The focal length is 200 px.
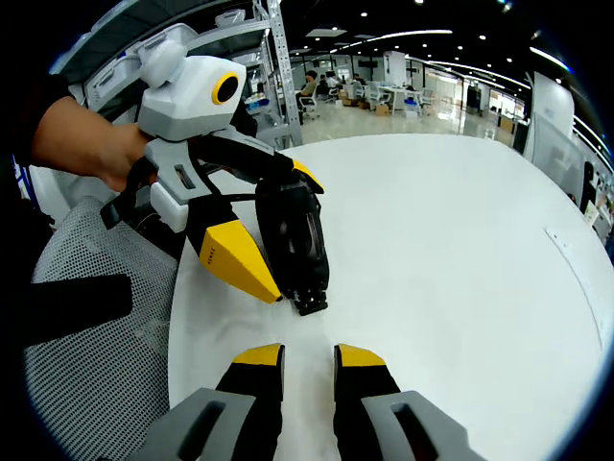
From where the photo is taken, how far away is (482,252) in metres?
0.176

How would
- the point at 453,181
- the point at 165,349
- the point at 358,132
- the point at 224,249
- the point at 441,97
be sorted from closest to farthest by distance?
the point at 224,249 < the point at 165,349 < the point at 453,181 < the point at 358,132 < the point at 441,97

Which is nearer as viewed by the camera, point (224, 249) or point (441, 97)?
point (224, 249)

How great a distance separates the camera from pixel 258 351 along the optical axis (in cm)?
8.9

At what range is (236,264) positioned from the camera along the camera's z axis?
9.4 centimetres

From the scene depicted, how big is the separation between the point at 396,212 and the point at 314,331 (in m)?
0.174

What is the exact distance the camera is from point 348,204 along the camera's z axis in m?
0.259

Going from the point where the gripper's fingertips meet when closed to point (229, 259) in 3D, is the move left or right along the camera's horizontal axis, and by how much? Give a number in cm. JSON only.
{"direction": "left", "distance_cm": 4.3}

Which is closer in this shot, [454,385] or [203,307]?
[454,385]

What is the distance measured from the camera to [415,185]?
0.276m

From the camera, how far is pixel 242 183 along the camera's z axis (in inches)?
14.48

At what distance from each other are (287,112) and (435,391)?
3.312 feet

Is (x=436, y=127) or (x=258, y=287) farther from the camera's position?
(x=436, y=127)

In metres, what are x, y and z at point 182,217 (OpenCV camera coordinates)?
(-0.064, -0.013, 0.087)

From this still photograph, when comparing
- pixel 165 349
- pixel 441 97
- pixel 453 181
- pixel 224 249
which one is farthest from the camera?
pixel 441 97

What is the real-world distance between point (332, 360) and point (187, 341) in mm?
136

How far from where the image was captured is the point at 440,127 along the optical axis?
9.482 ft

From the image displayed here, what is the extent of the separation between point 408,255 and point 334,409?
0.516 ft

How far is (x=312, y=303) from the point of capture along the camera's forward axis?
162 mm

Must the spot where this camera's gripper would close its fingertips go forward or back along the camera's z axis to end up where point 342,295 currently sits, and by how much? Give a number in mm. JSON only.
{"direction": "forward", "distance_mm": 47}

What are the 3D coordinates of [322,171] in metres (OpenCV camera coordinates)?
(0.022, -0.126, 0.334)

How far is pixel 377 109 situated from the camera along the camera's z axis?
10.804 feet

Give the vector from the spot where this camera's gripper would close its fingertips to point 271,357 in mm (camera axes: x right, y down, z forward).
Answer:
(-23, -7, -40)

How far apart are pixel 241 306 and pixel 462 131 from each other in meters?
4.853

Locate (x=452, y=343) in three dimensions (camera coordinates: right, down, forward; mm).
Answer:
(117, 82, 123)

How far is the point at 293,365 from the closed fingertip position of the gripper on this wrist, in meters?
0.036

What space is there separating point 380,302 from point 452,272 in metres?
0.086
